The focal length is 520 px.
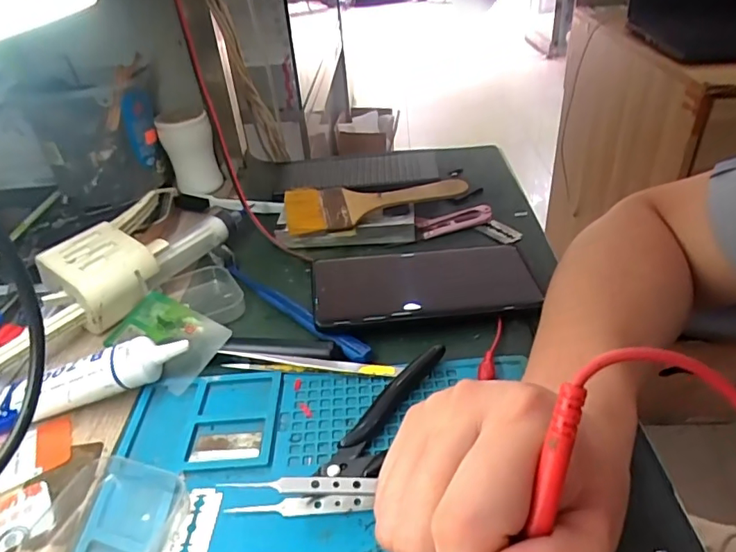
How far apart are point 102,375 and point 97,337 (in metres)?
0.09

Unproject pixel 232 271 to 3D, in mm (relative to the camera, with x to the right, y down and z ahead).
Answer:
(-115, -4, 442)

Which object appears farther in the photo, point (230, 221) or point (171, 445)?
point (230, 221)

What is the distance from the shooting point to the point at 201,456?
0.30 metres

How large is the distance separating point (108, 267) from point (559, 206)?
1077 millimetres

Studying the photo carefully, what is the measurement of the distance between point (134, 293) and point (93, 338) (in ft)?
0.15

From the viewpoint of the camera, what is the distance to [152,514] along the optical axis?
265 mm

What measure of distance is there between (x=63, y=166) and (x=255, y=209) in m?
0.19

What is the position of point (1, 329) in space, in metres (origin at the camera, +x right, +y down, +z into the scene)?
(-0.273, 0.040, 0.389)

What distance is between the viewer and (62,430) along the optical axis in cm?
32.3

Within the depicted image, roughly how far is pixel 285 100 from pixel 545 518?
1.17 metres

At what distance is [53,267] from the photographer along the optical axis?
1.236 feet

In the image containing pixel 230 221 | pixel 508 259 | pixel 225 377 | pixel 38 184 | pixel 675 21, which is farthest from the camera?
pixel 675 21

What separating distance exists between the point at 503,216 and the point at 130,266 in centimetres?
32.4

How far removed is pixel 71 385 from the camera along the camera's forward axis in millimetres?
317

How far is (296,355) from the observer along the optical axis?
1.118 feet

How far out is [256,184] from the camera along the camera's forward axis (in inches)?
23.40

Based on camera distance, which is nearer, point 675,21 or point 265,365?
point 265,365

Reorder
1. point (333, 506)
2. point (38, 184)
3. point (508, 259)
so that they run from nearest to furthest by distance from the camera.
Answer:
1. point (333, 506)
2. point (508, 259)
3. point (38, 184)

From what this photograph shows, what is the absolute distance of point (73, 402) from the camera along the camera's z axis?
0.32 meters

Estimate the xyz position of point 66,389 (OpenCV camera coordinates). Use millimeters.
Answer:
(-183, 69, 317)

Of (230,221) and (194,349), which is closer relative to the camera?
(194,349)

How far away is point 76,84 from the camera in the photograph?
55.7cm
